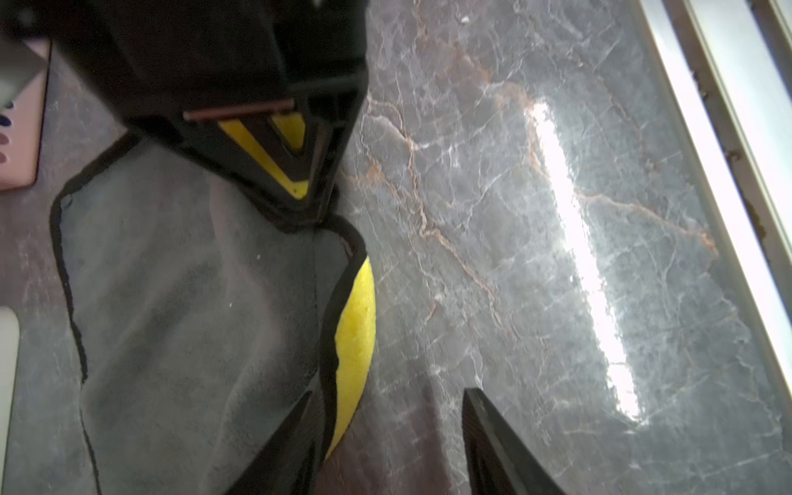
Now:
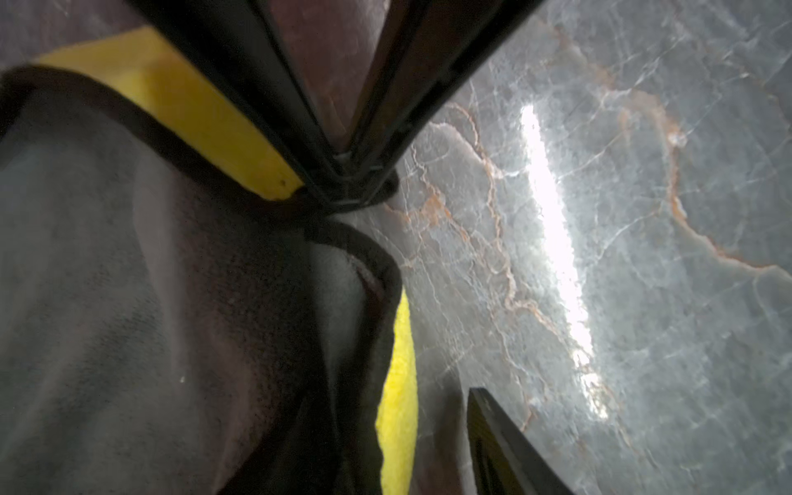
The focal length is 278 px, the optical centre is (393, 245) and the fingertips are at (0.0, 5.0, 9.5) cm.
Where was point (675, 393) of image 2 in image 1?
[532, 286]
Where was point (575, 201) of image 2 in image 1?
[466, 161]
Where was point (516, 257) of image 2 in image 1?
[427, 201]
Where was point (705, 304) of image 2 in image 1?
[553, 224]
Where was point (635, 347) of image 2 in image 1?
[505, 257]
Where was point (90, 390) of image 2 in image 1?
[173, 308]
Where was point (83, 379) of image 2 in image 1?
[170, 300]
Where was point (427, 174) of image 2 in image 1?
[370, 150]
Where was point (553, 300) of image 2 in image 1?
[451, 228]
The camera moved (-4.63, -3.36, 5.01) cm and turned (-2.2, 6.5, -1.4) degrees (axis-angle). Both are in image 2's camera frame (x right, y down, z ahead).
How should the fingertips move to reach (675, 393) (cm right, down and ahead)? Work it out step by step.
Match in image 1: (532, 286)
Lens distortion: small
Corrected for the turn = (532, 286) rotated by (2.2, -6.5, 1.4) degrees = (493, 276)
Parallax in x = 493 - 675 = -182 px
Pixels from centre = 493 - 393 = 100 px
Depth = (focal length * move right - pixels from centre * move ahead) / parallax = (278 * (-4.63) - 100 * 5.01) / (-182) = (-1287.14 - 501) / (-182) = -1788.14 / (-182) = 9.8 cm
Right of the camera: about 10.0 cm
Down from the camera: about 4.9 cm
Offset = (right, down, depth) - fingertips = (10.0, 4.9, 9.8) - (0.0, 5.0, 9.5) = (10.0, -0.1, 0.3) cm
Would closing now pinch that exact spot? no
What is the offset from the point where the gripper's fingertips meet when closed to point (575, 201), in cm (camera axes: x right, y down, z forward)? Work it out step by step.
Match in image 1: (466, 161)
Lens distortion: small
Corrected for the turn = (466, 161) rotated by (2.2, -6.5, 1.4) degrees = (436, 153)
Parallax in x = 436 - 575 = -139 px
Pixels from centre = 436 - 393 = 43 px
Depth = (focal length * move right - pixels from centre * move ahead) / parallax = (278 * (-4.63) - 43 * 5.01) / (-139) = (-1287.14 - 215.43) / (-139) = -1502.57 / (-139) = 10.8 cm
Right of the camera = (x - centre x) * depth / focal length = (575 - 393) * 10.8 / 278 = 7.1 cm
Down from the camera = (y - centre y) * depth / focal length = (201 - 245) * 10.8 / 278 = -1.7 cm
Offset = (right, down, depth) - fingertips = (7.1, -1.7, 10.8) - (0.0, 5.0, 9.5) = (7.1, -6.7, 1.3) cm
Would closing now pinch that exact spot? no
